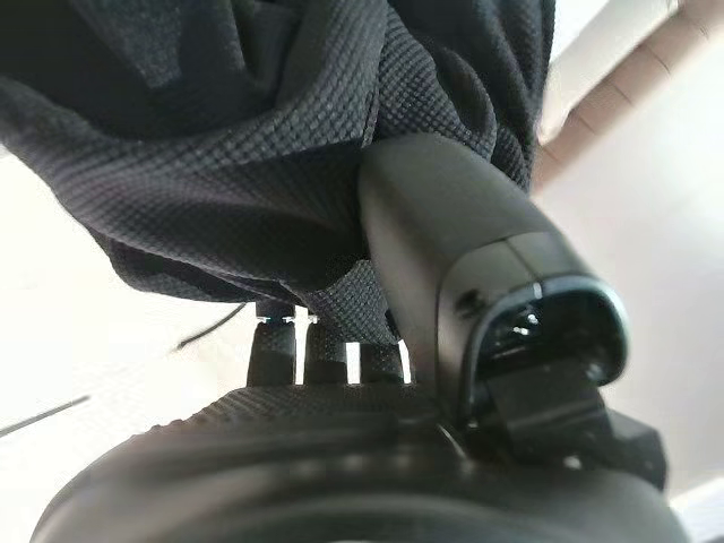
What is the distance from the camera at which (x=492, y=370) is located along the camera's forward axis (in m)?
0.06

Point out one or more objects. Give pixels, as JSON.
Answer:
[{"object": "cloth", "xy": [227, 148]}]
